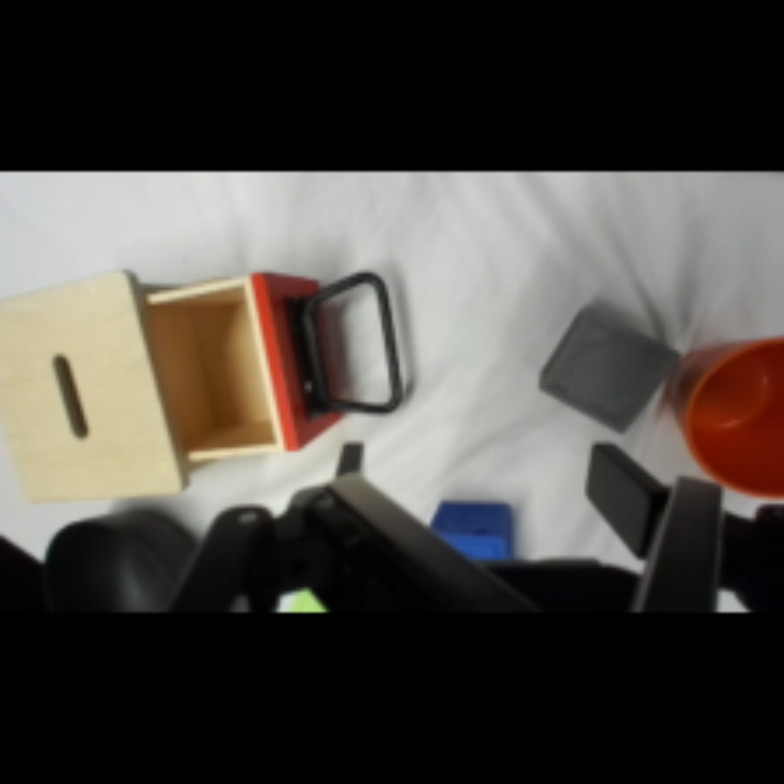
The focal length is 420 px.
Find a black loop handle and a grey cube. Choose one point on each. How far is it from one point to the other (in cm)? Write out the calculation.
Black loop handle: pixel (365, 278), depth ≈ 31.3 cm
Grey cube: pixel (603, 369), depth ≈ 26.6 cm
Difference in the image plane ≈ 16.8 cm
Depth difference = 31.3 - 26.6 = 4.7 cm
Straight-line distance = √(difference in the image plane² + depth difference²) = √(16.8² + 4.7²) = 17.4 cm
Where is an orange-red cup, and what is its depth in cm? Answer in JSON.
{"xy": [729, 400], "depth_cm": 28.2}
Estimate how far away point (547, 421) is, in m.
0.310
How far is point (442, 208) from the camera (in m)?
0.305
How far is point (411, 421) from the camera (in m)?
0.341
